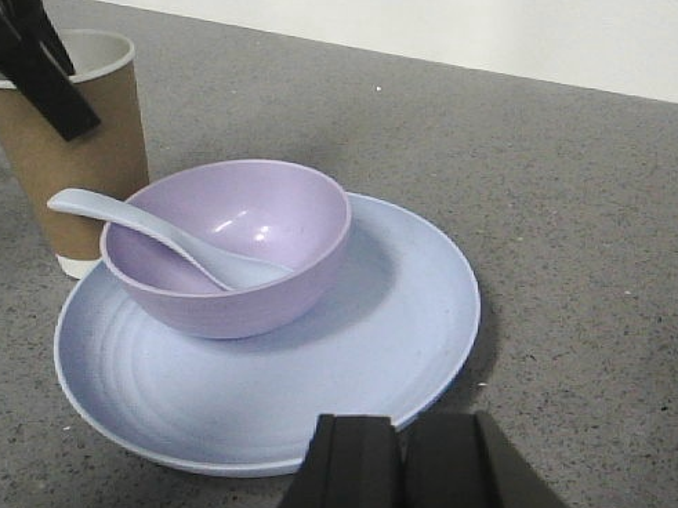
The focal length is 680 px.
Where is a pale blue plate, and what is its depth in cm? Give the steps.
Position in the image: (227, 407)
Endpoints: (71, 402), (477, 290)
Size in the image = √((477 − 71)² + (402 − 290)²) = 421 px
True size ≈ 20.6 cm
Depth = focal length × true size ÷ size in the image = 680 × 20.6 ÷ 421 = 33.3 cm
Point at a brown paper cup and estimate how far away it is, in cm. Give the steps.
Position in the image: (104, 162)
Endpoints: (15, 173), (138, 109)
Size in the image = √((138 − 15)² + (173 − 109)²) = 139 px
True size ≈ 7.6 cm
Depth = focal length × true size ÷ size in the image = 680 × 7.6 ÷ 139 = 37.2 cm
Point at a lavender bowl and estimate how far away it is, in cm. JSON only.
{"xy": [282, 213], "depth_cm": 42.4}
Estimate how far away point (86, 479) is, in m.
0.32
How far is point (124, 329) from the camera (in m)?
0.38
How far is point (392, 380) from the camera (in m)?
0.35
